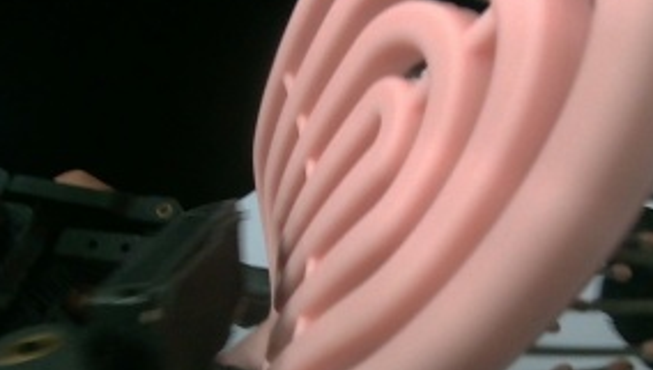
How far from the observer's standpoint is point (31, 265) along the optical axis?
157 millimetres

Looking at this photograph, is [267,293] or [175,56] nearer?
[267,293]

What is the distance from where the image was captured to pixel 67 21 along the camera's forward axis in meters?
0.908

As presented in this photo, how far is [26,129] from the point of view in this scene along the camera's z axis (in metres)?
0.942

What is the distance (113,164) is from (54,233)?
2.985 ft

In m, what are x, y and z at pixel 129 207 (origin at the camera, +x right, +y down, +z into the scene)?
(-0.063, 0.008, 0.168)

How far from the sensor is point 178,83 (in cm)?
99.5

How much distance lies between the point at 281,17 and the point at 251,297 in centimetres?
94.5

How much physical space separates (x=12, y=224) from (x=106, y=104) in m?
0.882

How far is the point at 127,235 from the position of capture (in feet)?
0.531

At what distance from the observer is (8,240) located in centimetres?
15.6

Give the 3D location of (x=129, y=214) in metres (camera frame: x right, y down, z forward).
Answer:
(-0.062, 0.010, 0.165)

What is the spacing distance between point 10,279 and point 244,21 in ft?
2.982

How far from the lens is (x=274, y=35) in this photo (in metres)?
1.016

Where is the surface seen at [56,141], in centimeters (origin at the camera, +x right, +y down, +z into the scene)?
(-49.2, -7.9, 96.4)

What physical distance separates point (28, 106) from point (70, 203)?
895mm

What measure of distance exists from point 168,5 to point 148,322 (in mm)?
974

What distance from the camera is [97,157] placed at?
3.264 ft

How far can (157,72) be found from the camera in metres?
0.977

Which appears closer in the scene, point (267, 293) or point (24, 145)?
point (267, 293)
